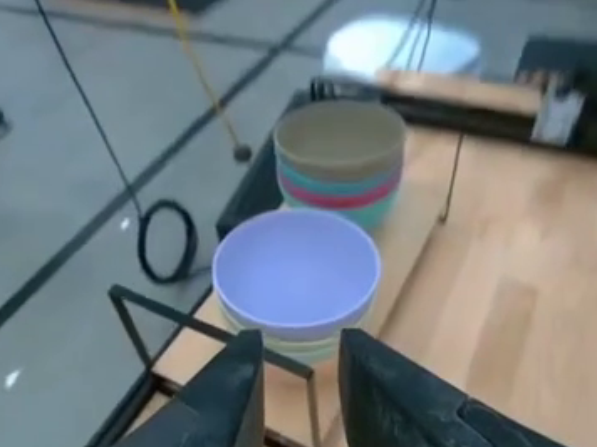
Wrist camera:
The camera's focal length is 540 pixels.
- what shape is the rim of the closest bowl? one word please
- round
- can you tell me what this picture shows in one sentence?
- a dark gripper is near two stacks of colorful bowls on a light wooden surface, with a grey floor and some hanging cords off to the side.
- Let me know the depth of the surface at (93, 377).
- 62.1 in
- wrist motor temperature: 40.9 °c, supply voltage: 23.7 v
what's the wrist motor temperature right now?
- the wrist motor is at 40.9 °c.
- How much farther from the camera is the surface at (426, 168) than the surface at (525, 409)?
- 11.7 in
- Could you work out the distance between the lavender bowl at (299, 273) and the grey-olive bowl at (341, 136)?
- 9.1 in
- camera to the lavender bowl at (299, 273) distance pls
- 19.7 in
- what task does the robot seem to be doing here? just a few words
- handling or stacking bowls
